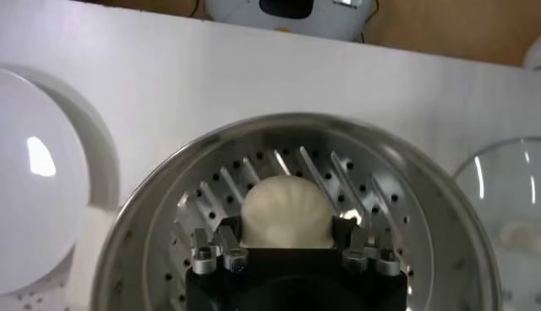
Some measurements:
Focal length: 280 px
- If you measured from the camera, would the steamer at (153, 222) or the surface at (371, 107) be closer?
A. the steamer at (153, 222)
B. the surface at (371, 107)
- A
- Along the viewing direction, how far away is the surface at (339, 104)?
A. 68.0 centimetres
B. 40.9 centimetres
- B
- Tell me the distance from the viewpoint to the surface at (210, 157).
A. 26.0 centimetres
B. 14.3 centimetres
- A
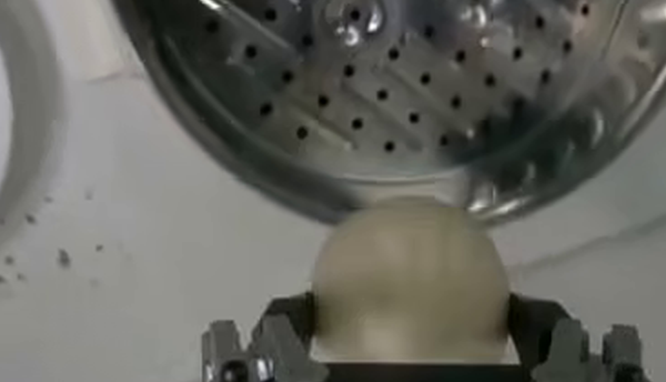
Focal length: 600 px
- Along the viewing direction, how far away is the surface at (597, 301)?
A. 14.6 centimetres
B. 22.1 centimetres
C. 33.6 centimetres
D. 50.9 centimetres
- D
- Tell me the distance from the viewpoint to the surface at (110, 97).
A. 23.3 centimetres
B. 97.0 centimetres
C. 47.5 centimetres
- C
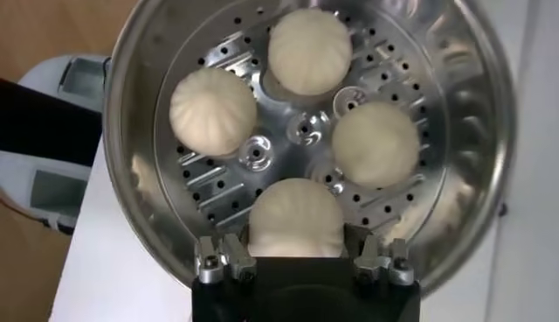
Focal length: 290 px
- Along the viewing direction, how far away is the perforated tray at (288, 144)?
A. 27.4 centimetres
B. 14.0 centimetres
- A
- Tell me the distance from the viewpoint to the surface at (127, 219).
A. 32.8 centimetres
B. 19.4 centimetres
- B
